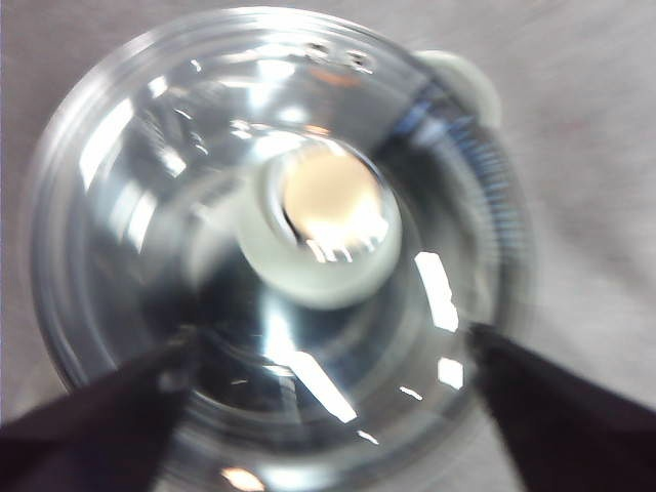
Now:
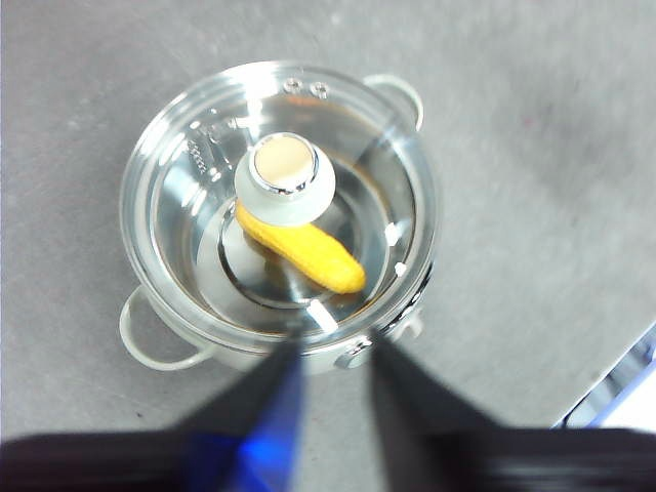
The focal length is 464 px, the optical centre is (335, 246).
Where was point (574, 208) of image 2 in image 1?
[615, 243]
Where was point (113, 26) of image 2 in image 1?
out of view
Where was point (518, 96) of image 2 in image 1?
[562, 95]
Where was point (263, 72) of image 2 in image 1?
[276, 19]
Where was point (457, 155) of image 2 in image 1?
hidden
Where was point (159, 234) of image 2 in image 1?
[84, 268]
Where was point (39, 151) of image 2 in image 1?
out of view
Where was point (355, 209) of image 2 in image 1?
hidden
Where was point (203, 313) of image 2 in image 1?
hidden
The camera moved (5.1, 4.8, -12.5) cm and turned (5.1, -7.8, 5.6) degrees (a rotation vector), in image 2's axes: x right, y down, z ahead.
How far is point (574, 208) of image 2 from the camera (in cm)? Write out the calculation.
In image 1: (615, 243)
Lens distortion: small
Without the rotation = (615, 243) rotated by (-5.1, 7.8, -5.6) degrees = (710, 253)
Shift in x = 710 - 574 = 136 px
Pixels from centre = 710 - 335 = 375 px
Depth = (focal length * move right - pixels from centre * move ahead) / shift = (464 * 5.1 - 375 * (-12.5)) / 136 = (2366.4 - (-4687.5)) / 136 = 7053.9 / 136 = 51.9 cm
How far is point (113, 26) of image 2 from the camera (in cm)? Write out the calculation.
In image 1: out of view, so can't triangulate
Depth ≈ 57.1 cm
